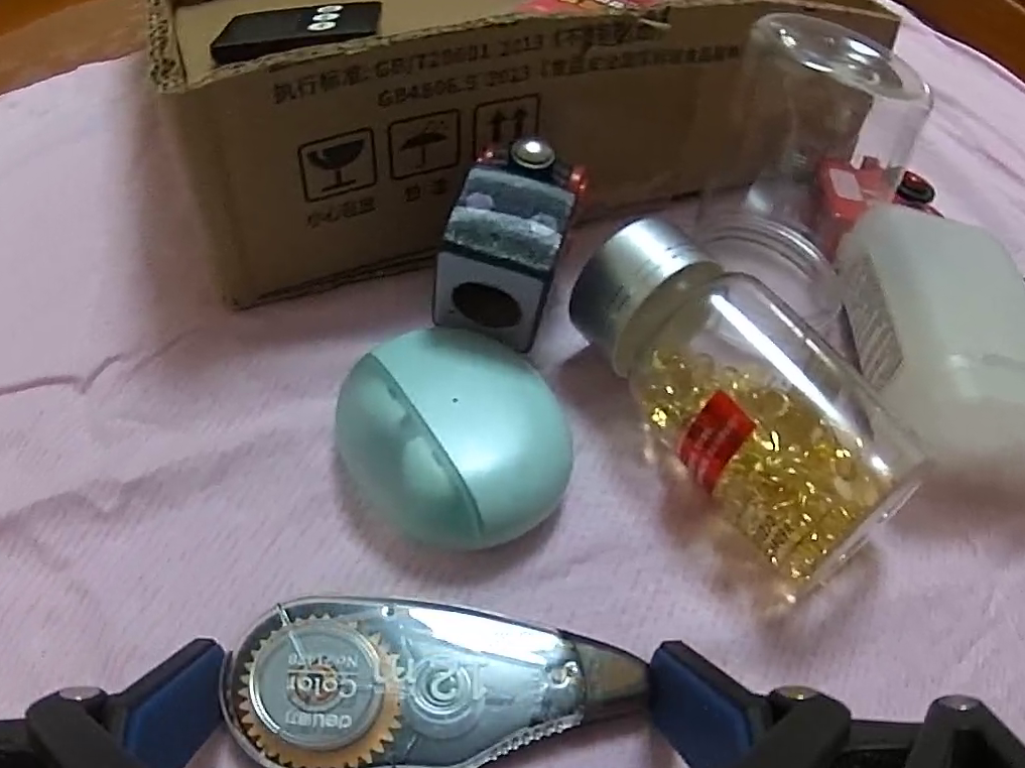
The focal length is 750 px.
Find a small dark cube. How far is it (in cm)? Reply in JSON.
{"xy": [500, 251], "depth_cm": 16.0}
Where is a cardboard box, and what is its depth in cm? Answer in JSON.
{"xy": [450, 130], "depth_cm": 18.3}
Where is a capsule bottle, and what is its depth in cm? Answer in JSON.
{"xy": [742, 422], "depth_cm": 15.0}
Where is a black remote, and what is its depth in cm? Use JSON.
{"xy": [298, 29], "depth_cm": 25.8}
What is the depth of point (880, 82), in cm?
13.8
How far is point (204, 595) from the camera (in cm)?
16.2
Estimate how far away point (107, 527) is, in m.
0.170
